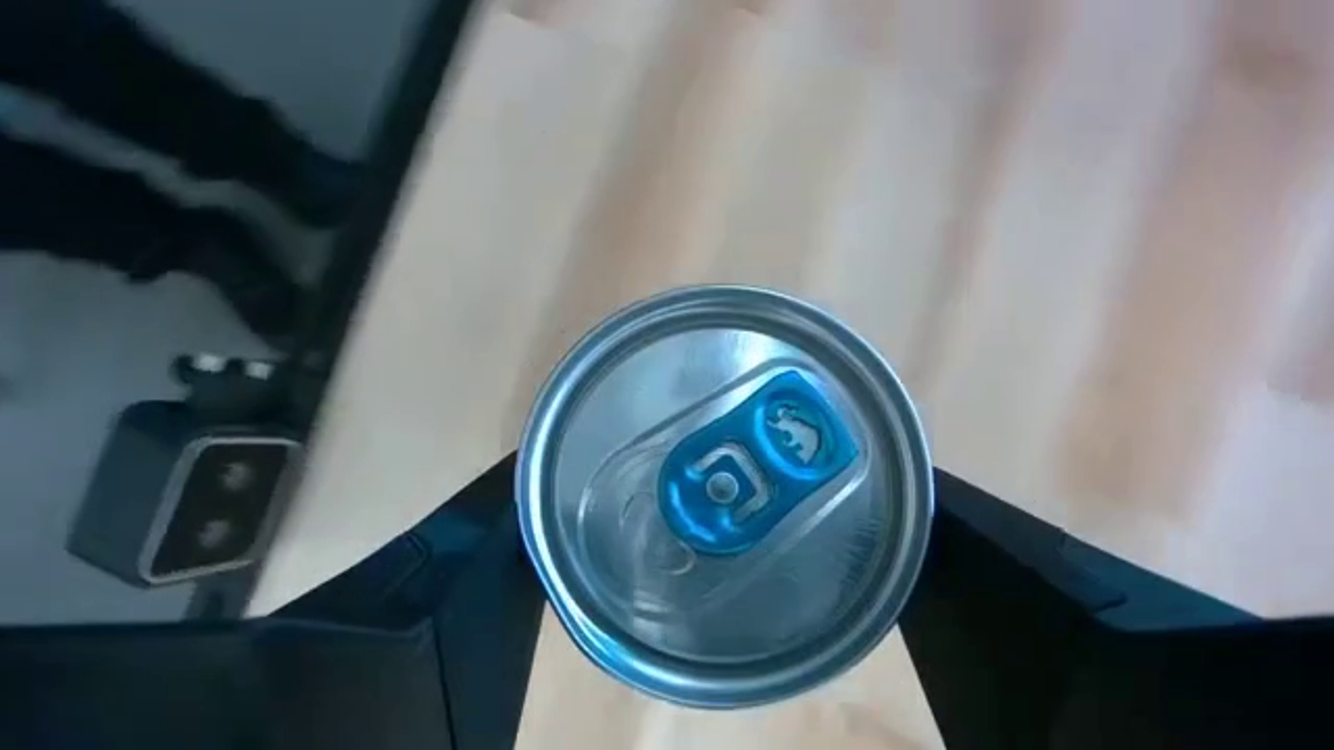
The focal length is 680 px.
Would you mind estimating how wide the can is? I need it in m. 0.050 metres
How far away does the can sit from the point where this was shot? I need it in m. 0.085 metres
